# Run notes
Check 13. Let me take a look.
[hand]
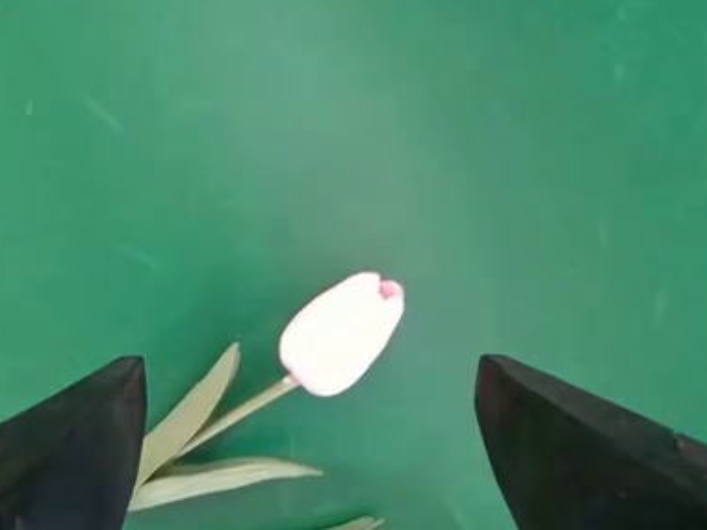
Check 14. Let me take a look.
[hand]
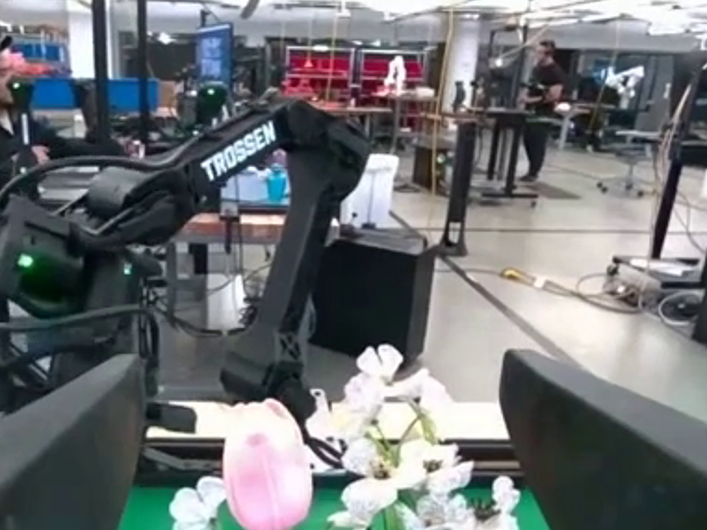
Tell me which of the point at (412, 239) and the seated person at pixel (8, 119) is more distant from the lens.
point at (412, 239)
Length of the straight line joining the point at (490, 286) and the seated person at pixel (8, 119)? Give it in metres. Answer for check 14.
2.863
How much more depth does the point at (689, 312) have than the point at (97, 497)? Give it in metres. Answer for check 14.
3.504
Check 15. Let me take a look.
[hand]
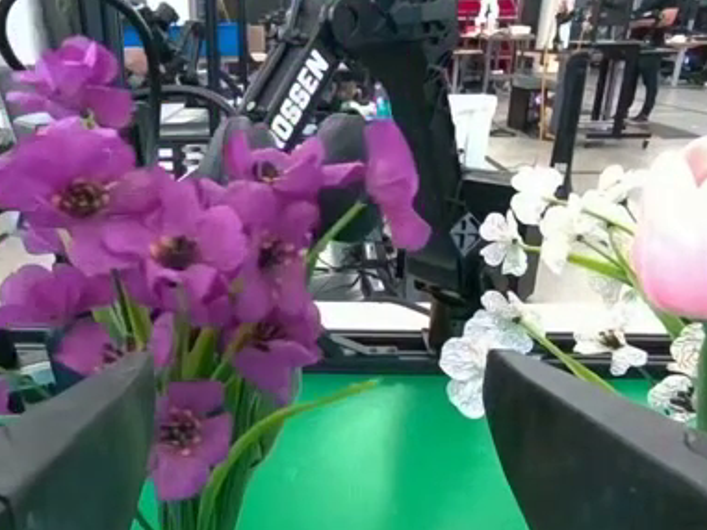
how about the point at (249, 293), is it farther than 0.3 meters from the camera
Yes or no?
No.
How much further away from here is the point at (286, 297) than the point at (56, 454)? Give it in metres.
0.108
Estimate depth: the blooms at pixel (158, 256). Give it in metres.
0.151
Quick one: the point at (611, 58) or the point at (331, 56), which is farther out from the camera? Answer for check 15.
point at (611, 58)
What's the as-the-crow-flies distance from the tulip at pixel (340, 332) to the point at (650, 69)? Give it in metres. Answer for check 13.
0.163
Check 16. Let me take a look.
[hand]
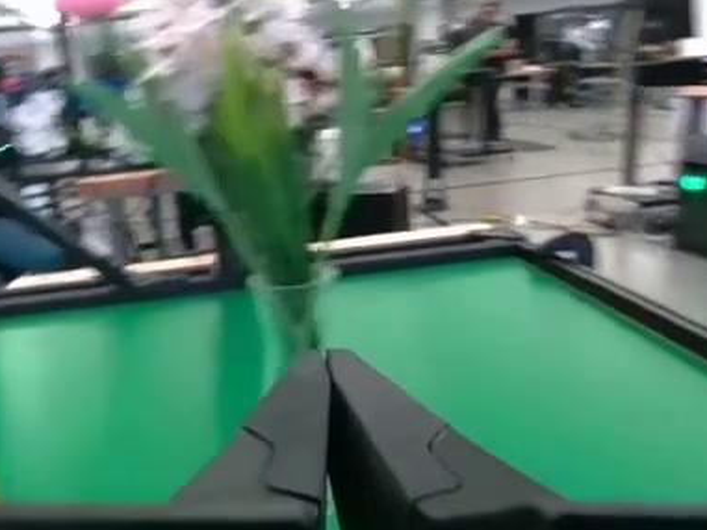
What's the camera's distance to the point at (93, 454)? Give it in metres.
0.407
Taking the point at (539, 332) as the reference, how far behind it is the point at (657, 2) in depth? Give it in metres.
3.077
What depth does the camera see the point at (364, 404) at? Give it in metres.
0.081
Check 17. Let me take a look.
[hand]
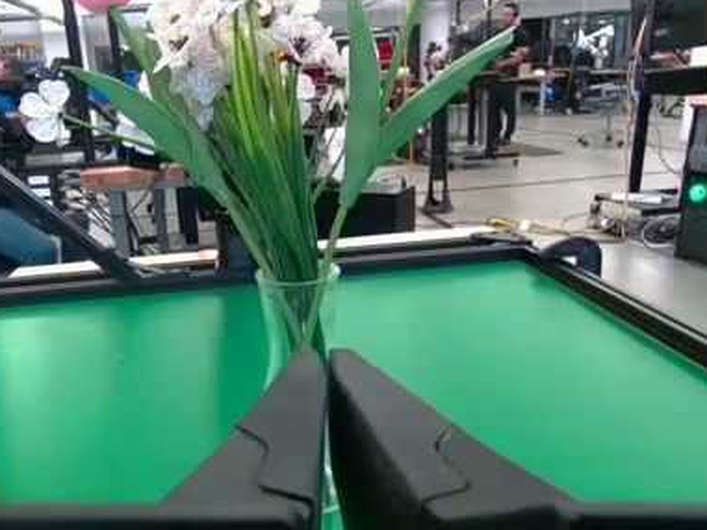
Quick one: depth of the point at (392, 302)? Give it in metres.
0.669
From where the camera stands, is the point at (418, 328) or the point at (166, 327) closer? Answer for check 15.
point at (166, 327)
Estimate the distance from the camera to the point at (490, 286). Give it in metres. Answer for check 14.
3.894
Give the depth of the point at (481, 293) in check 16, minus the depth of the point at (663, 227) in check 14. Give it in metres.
-3.299
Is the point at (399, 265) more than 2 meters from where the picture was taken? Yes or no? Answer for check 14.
Yes.
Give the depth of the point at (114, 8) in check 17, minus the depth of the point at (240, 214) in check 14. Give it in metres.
-1.652
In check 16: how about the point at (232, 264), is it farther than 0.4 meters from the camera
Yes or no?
Yes.
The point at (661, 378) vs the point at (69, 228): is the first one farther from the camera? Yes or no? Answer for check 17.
No.
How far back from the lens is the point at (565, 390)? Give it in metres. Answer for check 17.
0.490
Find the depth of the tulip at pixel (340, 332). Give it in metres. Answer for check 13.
0.218
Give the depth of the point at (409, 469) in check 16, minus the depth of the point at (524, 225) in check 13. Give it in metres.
-0.185
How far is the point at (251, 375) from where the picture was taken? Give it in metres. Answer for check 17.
0.512
